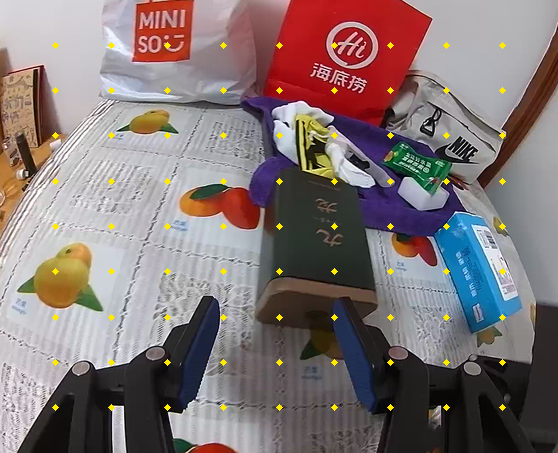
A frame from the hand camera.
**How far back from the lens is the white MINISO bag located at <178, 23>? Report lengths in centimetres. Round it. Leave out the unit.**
24

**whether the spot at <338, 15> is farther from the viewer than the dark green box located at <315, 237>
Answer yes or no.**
yes

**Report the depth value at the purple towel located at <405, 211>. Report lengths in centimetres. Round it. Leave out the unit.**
29

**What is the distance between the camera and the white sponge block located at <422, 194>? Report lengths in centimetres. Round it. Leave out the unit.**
34

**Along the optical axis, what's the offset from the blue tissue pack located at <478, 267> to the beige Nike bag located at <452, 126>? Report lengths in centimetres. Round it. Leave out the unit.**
17

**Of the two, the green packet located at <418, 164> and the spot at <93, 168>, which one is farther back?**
green packet located at <418, 164>

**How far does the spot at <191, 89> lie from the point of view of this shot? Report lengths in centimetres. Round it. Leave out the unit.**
33

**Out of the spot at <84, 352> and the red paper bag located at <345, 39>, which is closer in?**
spot at <84, 352>

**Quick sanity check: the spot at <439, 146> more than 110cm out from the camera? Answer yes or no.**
no

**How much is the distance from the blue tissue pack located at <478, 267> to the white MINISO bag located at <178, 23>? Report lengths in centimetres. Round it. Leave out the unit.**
48

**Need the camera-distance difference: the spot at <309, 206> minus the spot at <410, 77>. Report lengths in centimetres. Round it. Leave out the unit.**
-21

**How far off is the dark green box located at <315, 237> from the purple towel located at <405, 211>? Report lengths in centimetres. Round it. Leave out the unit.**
16

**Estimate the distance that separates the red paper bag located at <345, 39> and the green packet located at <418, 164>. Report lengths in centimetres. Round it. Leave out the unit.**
23

